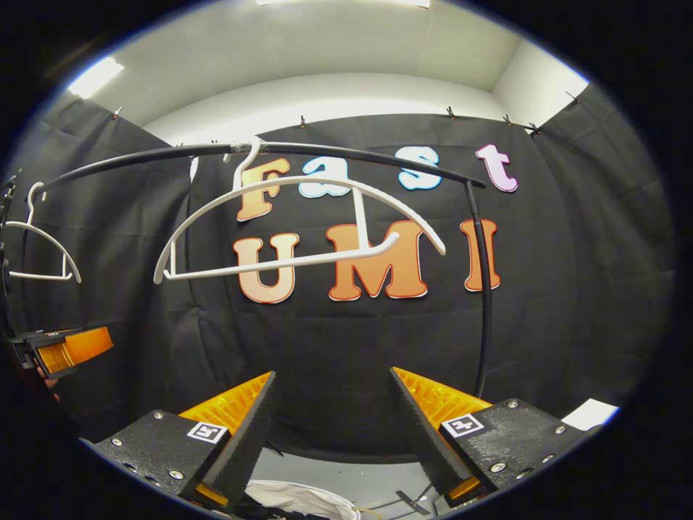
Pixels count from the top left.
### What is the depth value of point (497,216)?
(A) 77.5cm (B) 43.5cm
A

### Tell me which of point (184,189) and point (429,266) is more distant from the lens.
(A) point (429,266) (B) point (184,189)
B

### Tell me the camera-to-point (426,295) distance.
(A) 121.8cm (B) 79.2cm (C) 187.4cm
B

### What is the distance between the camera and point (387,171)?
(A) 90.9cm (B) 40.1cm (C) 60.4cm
A

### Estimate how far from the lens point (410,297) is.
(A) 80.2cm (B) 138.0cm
A

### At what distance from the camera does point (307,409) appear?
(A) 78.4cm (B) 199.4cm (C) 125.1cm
A

